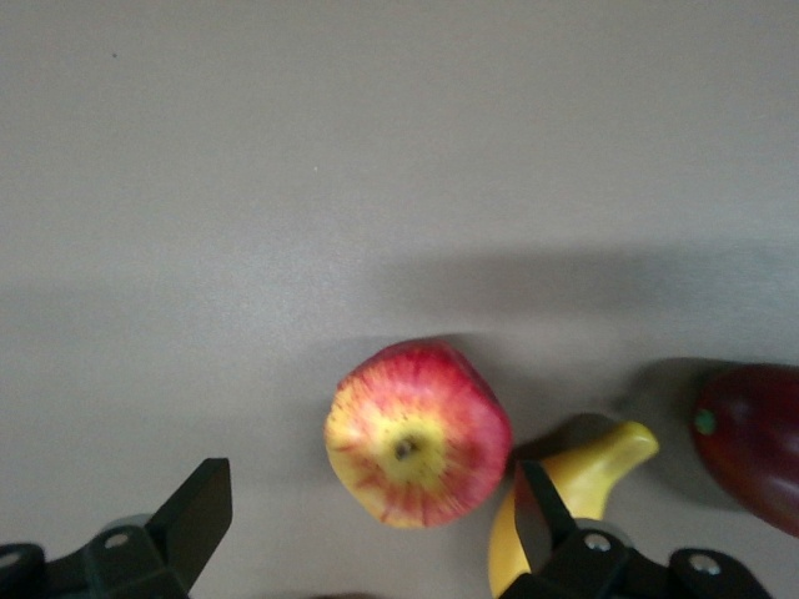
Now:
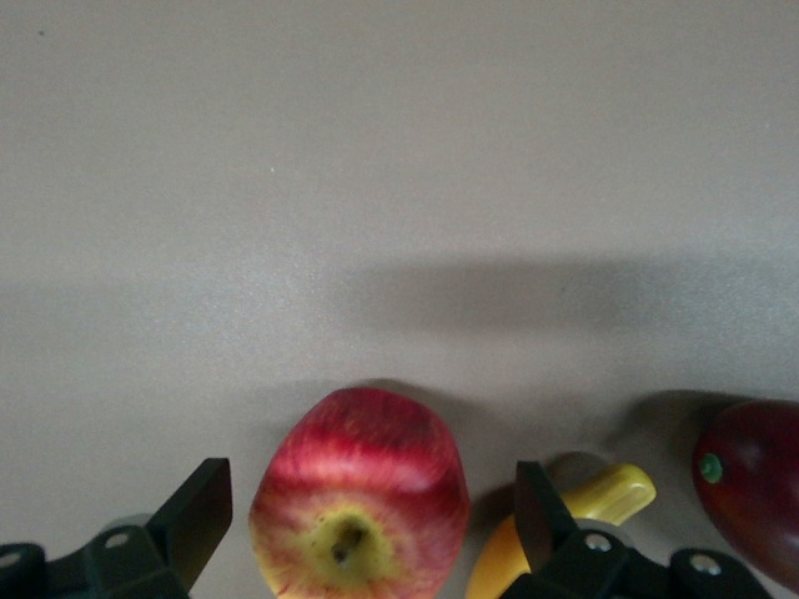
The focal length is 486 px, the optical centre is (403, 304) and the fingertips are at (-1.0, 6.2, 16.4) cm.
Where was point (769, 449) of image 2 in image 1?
[759, 406]
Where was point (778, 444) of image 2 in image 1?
[767, 402]
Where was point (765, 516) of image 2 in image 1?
[752, 460]
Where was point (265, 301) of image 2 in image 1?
[311, 284]
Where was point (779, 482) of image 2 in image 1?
[764, 431]
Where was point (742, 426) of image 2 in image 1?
[735, 386]
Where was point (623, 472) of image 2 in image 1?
[628, 428]
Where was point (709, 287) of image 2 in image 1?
[708, 265]
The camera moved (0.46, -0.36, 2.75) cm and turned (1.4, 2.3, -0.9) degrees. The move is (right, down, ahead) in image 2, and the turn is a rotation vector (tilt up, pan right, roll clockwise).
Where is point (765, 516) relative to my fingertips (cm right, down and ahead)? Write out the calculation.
In image 1: (752, 460)
Lens distortion: small
Corrected for the turn = (752, 460) rotated by (-1.4, -2.3, 0.9) degrees = (723, 474)
Disparity in x = 723 - 765 = -42 px
Pixels from centre = 723 - 403 = 320 px
Depth = (focal length * move right - pixels from centre * move ahead) / disparity = (486 * 0.46 - 320 * 2.75) / (-42) = (223.56 - 880) / (-42) = -656.44 / (-42) = 15.6 cm
Right of the camera: about 11.8 cm
Down from the camera: about 6.9 cm
Offset = (right, down, depth) - fingertips = (11.8, 6.9, 15.6) - (-1.0, 6.2, 16.4) = (12.8, 0.7, -0.8) cm
Is that point where the fingertips would close? no
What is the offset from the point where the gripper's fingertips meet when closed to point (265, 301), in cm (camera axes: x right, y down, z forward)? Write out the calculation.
In image 1: (311, 284)
Lens distortion: small
Corrected for the turn = (311, 284) rotated by (-1.4, -2.3, 0.9) degrees = (291, 294)
Disparity in x = 291 - 265 = 26 px
Pixels from centre = 291 - 403 = -112 px
Depth = (focal length * move right - pixels from centre * move ahead) / disparity = (486 * 0.46 - (-112) * 2.75) / 26 = (223.56 - (-308)) / 26 = 531.56 / 26 = 20.4 cm
Right of the camera = (x - centre x) * depth / focal length = (265 - 403) * 20.4 / 486 = -5.8 cm
Down from the camera = (y - centre y) * depth / focal length = (301 - 304) * 20.4 / 486 = -0.1 cm
Offset = (right, down, depth) - fingertips = (-5.8, -0.1, 20.4) - (-1.0, 6.2, 16.4) = (-4.8, -6.3, 4.0) cm
Is that point where the fingertips would close? no
